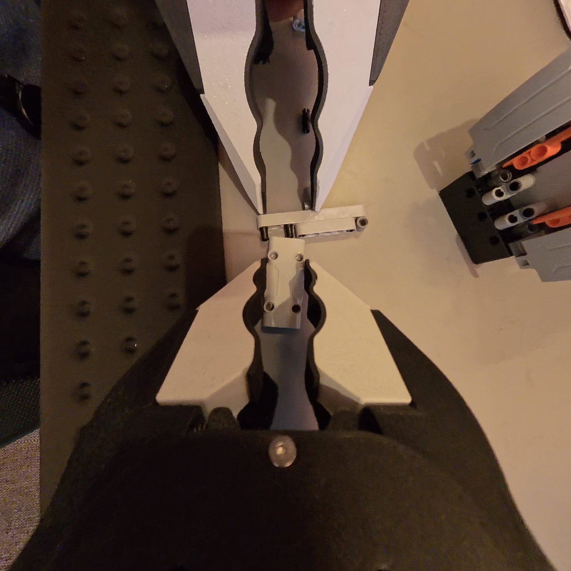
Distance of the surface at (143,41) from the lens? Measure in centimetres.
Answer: About 14.6cm
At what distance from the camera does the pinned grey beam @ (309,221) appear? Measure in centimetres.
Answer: About 15.5cm
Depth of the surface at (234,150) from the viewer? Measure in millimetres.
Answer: About 121mm
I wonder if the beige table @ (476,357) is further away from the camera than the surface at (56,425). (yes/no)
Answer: Yes
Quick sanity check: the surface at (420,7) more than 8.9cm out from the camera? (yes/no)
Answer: Yes
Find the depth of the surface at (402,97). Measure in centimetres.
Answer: About 17.5cm
